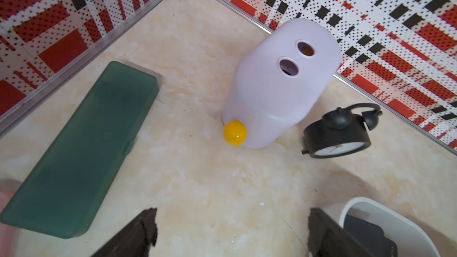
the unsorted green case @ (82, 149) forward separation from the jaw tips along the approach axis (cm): 10.1
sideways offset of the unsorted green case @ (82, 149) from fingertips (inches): left: 6.7
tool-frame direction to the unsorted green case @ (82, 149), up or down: down
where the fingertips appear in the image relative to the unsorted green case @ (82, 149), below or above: below
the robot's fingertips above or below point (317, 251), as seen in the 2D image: above
